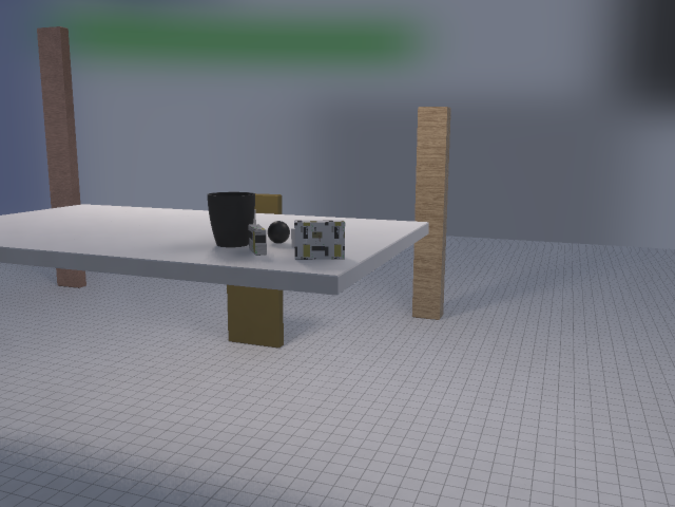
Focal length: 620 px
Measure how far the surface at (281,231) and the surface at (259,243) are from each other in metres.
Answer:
~0.106 m
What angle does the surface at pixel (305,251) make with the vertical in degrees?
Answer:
~0 degrees
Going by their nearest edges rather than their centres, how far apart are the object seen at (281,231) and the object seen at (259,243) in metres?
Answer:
~0.038 m
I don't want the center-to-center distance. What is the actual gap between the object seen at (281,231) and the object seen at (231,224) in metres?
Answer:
~0.029 m
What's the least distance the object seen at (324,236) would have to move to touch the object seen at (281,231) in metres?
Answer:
~0.120 m
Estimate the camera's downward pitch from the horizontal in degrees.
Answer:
~11 degrees
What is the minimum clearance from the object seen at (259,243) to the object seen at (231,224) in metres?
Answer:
~0.013 m
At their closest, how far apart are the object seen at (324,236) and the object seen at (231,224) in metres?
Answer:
~0.129 m
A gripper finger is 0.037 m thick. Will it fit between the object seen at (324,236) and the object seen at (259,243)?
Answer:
yes
